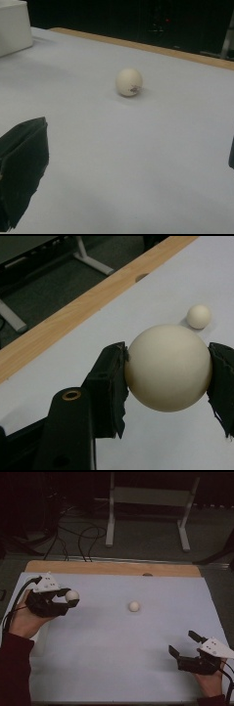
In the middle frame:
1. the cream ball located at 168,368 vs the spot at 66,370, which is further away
The spot at 66,370 sits farther back.
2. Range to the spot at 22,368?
Maybe 37.3 cm.
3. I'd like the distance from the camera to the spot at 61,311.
48.2 cm, roughly.
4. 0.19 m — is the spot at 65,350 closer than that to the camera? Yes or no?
no
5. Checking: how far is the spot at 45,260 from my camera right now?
Estimated at 196.4 cm.
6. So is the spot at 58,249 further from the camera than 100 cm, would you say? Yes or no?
yes
